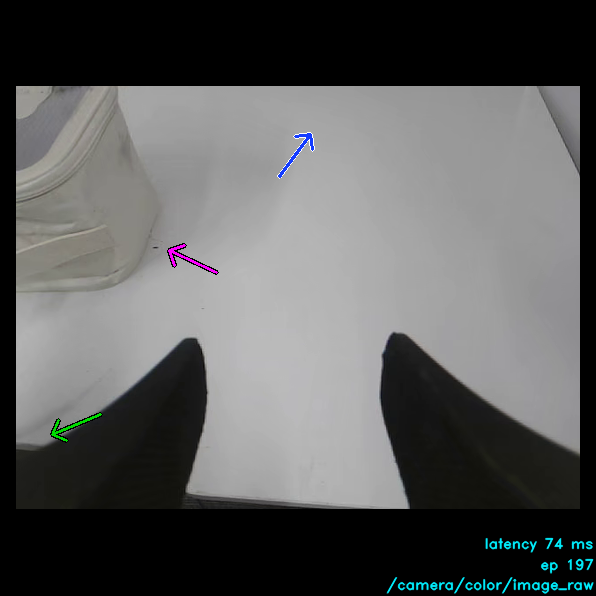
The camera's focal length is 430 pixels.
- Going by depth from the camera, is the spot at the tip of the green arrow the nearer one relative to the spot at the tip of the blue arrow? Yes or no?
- yes
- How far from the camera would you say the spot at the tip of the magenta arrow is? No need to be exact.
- around 42 centimetres
